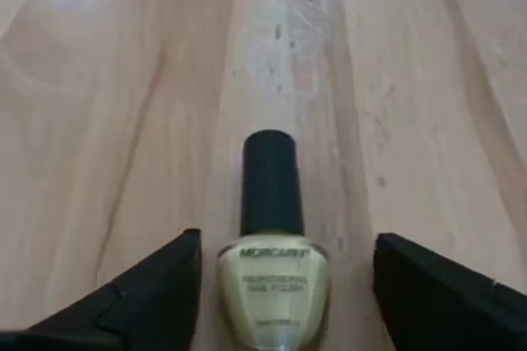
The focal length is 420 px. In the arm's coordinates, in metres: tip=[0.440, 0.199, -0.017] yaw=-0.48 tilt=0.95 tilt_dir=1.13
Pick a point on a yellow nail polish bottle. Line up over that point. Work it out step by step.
Yellow nail polish bottle: pixel (269, 280)
Spot straight below the gripper: (284, 248)
Gap right in the picture: about -0.004 m
Gap up in the picture: about -0.016 m
Picture right, in the arm's axes = (cos(yaw), sin(yaw)) = (cos(-0.48), sin(-0.48)) = (0.887, -0.462)
Picture up, in the arm's axes = (-sin(yaw), cos(yaw)) = (0.462, 0.887)
Move = gap right * picture right + gap up * picture up = -0.004 * (0.887, -0.462) + (-0.016) * (0.462, 0.887) = (-0.011, -0.012) m
Goal = tip + move = (0.440, 0.199) + (-0.011, -0.012) = (0.429, 0.187) m
Distance to move = sqrt((-0.011)^2 + (-0.012)^2) = 0.016 m
Lined up to begin with (within 0.02 m)? 0.016 < 0.02, so yes
